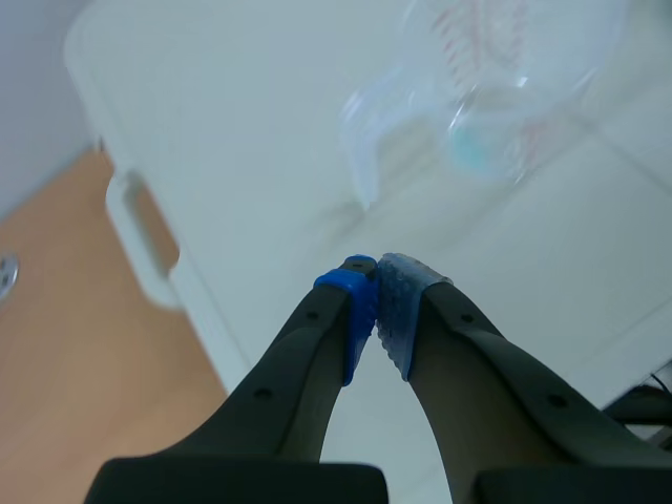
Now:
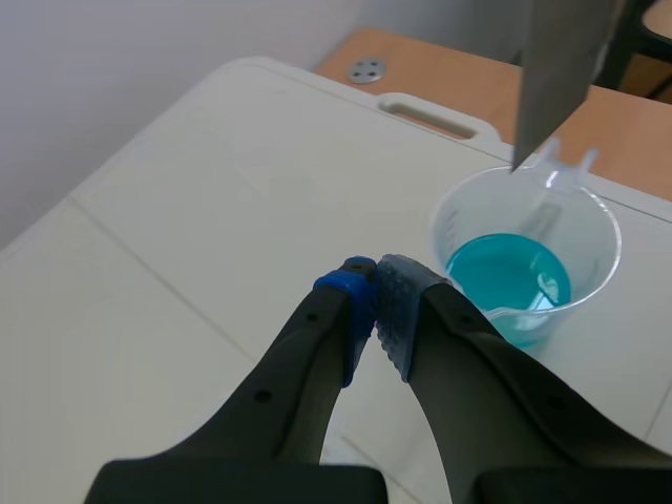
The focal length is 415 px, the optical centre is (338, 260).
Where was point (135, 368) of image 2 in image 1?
[326, 27]
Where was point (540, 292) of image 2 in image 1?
out of view
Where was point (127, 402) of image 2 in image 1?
[316, 53]
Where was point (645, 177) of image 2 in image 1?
out of view
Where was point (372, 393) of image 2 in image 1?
[576, 64]
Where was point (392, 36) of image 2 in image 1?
out of view
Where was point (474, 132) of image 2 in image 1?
out of view
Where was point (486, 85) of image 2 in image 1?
out of view
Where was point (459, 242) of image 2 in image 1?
out of view
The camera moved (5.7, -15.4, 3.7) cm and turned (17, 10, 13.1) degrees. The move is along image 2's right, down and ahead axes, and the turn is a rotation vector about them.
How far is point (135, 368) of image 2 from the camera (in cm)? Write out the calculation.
Match in image 1: (326, 27)
Lens distortion: small
Without the rotation = (326, 27) rotated by (-17, -10, -13.1) degrees = (222, 180)
Shift in y = 180 - 368 = -188 px
Pixels from centre = 180 - 260 = -80 px
Depth = (focal length × move down - pixels from centre × move ahead) / shift = (415 × (-15.4) - (-80) × 3.7) / (-188) = (-6391 - (-296)) / (-188) = -6095 / (-188) = 32.4 cm
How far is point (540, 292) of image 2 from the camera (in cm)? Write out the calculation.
Match in image 1: out of view, so can't triangulate
Depth by eye ≈ 27.2 cm
